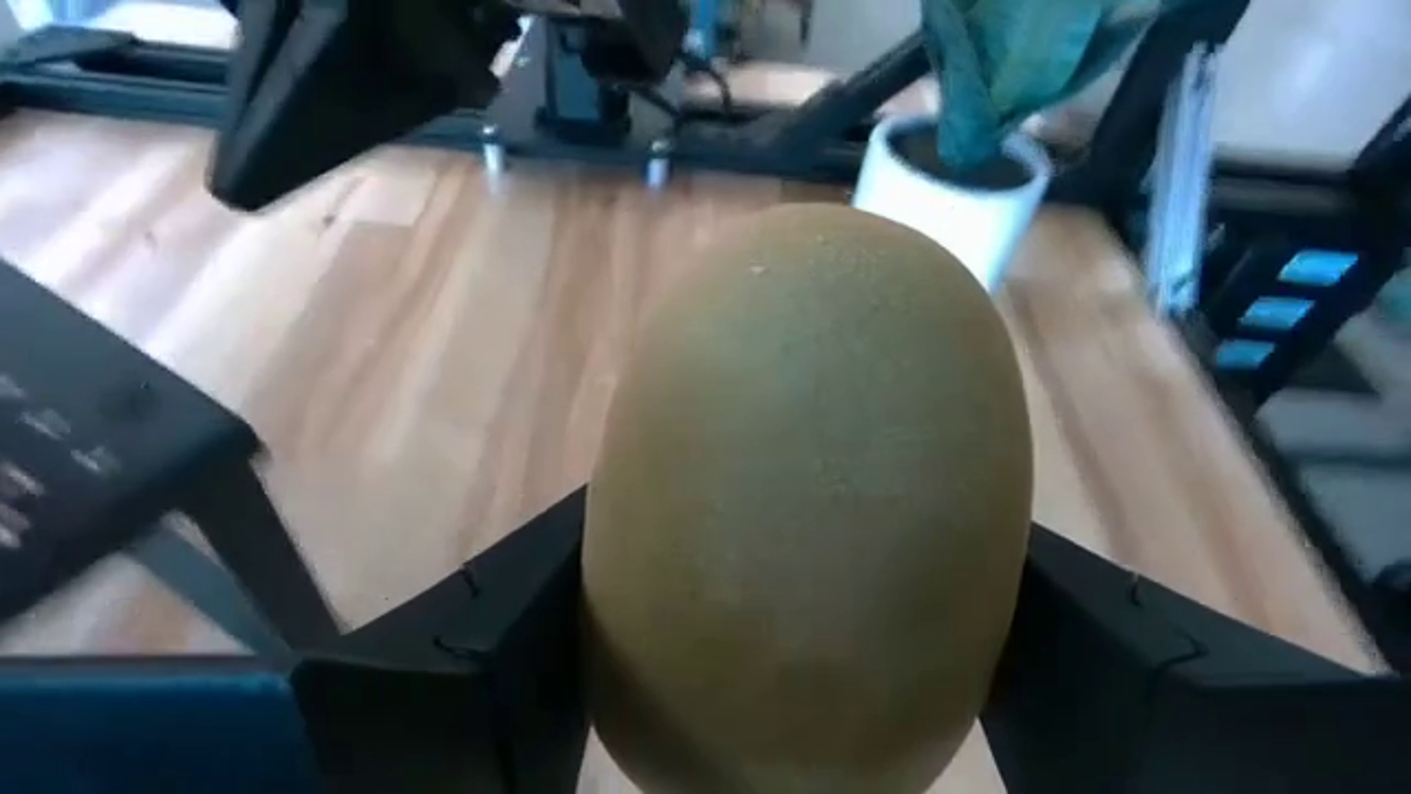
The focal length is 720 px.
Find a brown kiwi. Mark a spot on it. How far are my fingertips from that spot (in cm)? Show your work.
Where the fingertips would meet: at (776, 527), depth ≈ 11.0 cm
Brown kiwi: at (805, 497), depth ≈ 6.9 cm
Ahead = object depth - fingertip depth = 6.9 - 11.0 = -4.1 cm
Right of the fingertips ≈ -0.1 cm
Down from the fingertips ≈ -1.0 cm
Distance = sqrt(ahead^2 + right^2 + down^2) = sqrt((-4.1)^2 + (-0.1)^2 + (-1.0)^2) = 4.2 cm
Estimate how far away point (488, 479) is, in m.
0.305
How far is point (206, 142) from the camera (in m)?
0.459
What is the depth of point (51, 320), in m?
0.159
